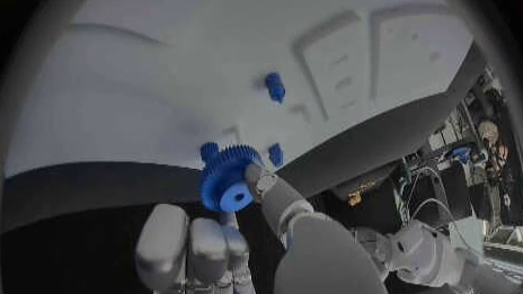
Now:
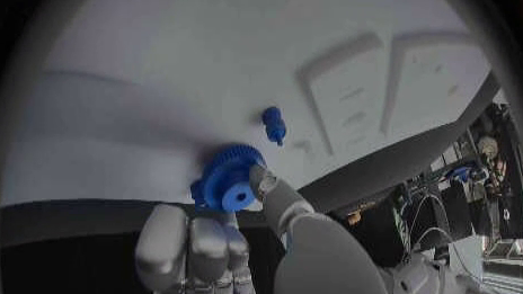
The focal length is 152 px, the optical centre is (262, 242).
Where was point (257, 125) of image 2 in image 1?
[260, 89]
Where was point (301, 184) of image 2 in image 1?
[302, 150]
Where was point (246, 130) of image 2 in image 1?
[250, 94]
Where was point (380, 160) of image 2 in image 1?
[375, 129]
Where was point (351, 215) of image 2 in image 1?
[351, 196]
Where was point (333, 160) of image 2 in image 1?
[329, 126]
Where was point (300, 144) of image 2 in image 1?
[298, 108]
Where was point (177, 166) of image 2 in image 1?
[190, 127]
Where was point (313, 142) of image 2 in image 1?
[310, 106]
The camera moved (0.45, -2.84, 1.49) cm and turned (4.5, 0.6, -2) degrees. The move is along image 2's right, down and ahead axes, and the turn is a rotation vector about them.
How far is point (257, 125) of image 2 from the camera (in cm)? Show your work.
Same point in image 1: (260, 89)
Lens distortion: too large to triangulate
Depth by eye: about 9.8 cm
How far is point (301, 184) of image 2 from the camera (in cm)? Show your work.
Same point in image 1: (302, 150)
Lens distortion: too large to triangulate
Depth by eye: about 22.9 cm
